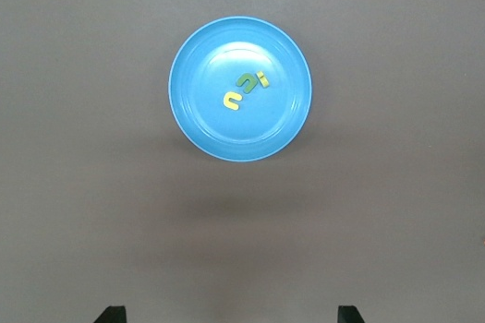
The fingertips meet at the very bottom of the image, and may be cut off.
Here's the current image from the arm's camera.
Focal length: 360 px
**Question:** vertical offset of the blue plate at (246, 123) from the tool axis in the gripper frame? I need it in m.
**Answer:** 0.111m up

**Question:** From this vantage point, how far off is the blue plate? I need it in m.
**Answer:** 0.524m

